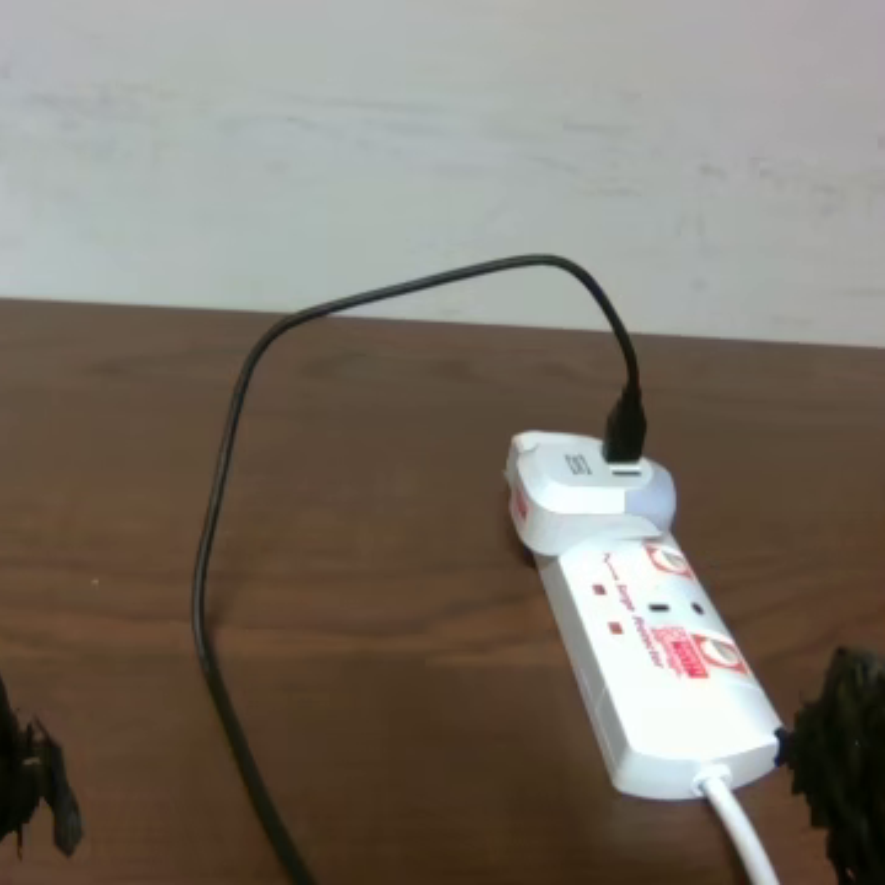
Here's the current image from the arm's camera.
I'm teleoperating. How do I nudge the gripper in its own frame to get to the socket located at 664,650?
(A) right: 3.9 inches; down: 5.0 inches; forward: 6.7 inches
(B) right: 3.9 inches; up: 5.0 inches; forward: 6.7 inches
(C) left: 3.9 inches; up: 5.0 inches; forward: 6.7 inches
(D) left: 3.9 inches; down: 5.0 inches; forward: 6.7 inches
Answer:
A
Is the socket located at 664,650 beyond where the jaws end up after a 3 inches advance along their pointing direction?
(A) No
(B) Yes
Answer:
B
